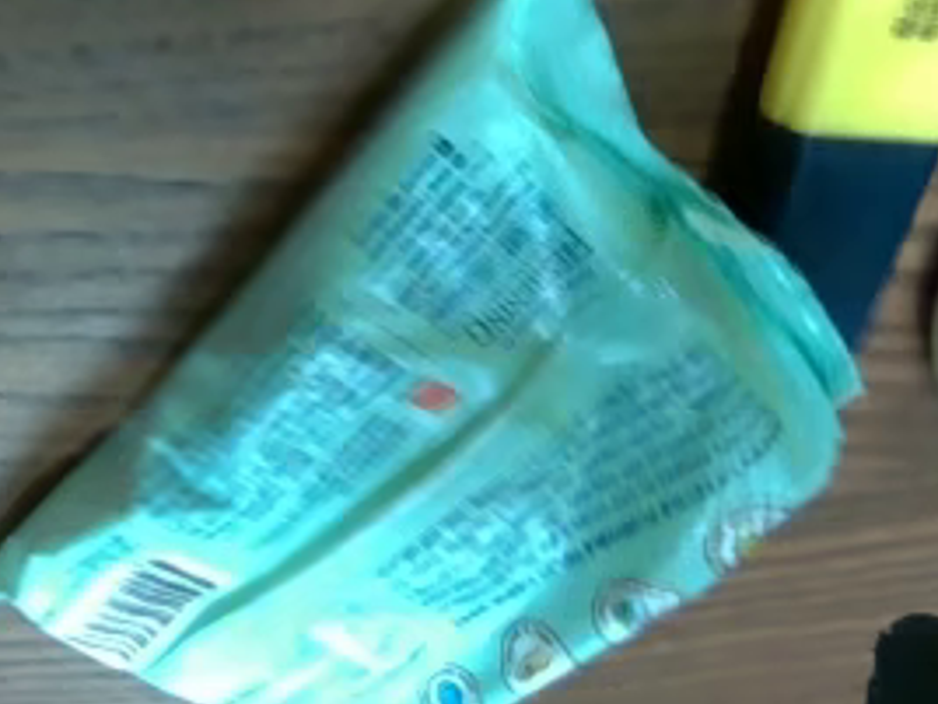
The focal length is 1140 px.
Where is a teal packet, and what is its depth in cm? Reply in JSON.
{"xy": [488, 429], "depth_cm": 14.6}
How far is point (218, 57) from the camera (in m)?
0.146
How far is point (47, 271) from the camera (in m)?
0.158
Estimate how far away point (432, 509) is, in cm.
15.2
